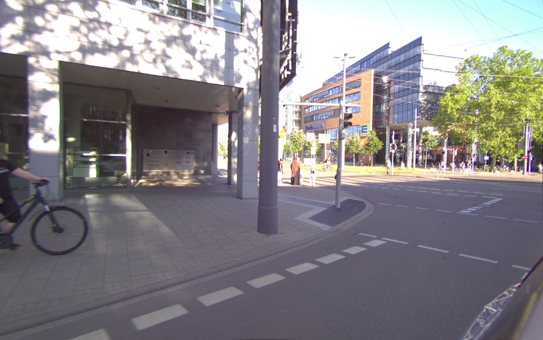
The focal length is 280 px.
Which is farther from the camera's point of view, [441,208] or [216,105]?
[216,105]

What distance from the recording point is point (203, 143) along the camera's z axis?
18.8m

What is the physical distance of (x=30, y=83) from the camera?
23.7ft

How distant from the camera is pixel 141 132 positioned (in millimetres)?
17070

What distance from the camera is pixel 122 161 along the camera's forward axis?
16652mm

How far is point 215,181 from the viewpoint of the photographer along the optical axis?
16.5 m

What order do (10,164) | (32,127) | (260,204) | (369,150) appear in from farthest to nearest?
(369,150)
(32,127)
(260,204)
(10,164)

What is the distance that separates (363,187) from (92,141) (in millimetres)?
15875

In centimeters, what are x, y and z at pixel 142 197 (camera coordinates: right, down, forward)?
(-403, 95, 901)

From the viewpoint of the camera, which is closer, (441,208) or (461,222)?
(461,222)

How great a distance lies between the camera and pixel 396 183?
19.3 metres

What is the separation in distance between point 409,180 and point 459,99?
37286 millimetres

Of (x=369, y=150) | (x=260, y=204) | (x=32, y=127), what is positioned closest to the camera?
(x=260, y=204)

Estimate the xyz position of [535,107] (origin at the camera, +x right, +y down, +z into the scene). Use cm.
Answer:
(4319, -911, 4525)

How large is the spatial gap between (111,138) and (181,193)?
8866 mm

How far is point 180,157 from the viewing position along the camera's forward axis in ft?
59.4

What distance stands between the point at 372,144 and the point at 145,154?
55215mm

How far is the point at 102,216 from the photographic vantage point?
21.4 feet

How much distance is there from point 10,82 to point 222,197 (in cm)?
837

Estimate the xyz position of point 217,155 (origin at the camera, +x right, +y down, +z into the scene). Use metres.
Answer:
(-4.47, -0.99, 24.81)

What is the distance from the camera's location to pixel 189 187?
485 inches

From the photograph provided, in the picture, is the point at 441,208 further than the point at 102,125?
No

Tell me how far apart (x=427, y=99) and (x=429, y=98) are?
1.56 feet
